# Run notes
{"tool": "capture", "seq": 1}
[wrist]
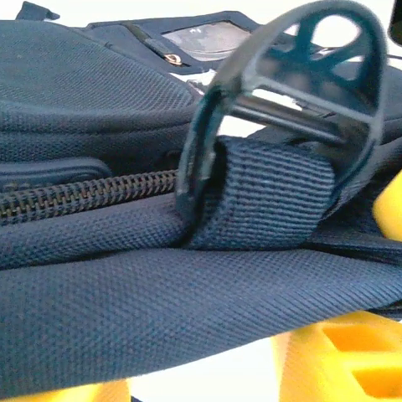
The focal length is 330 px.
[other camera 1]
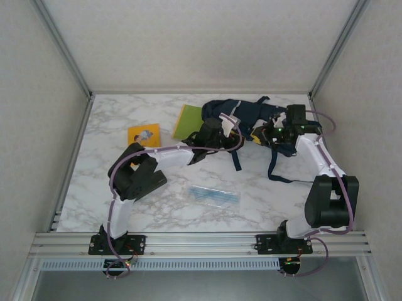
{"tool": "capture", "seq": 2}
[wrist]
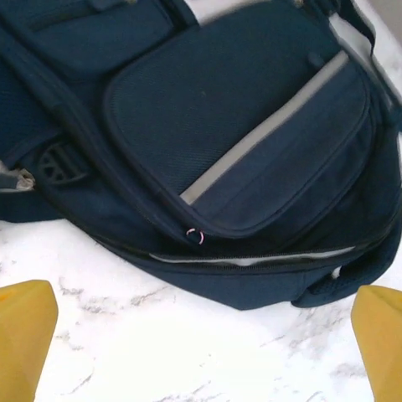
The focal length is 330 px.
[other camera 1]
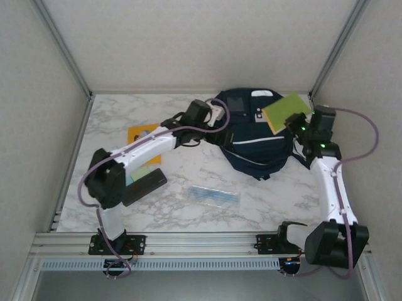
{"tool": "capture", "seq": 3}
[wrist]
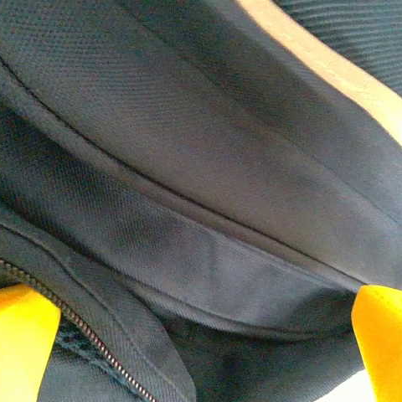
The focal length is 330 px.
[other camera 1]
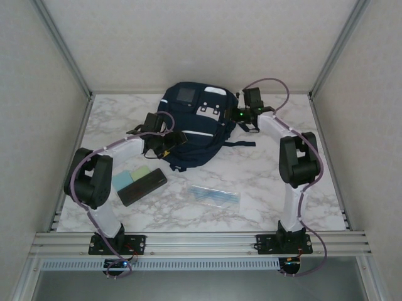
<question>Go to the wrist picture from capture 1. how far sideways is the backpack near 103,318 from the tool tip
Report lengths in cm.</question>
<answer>1.7 centimetres to the left</answer>
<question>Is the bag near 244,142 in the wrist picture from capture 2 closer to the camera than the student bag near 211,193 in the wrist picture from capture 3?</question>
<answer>no</answer>
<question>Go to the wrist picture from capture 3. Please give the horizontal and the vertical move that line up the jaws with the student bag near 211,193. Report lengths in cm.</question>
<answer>0.2 centimetres to the right, 2.8 centimetres up</answer>
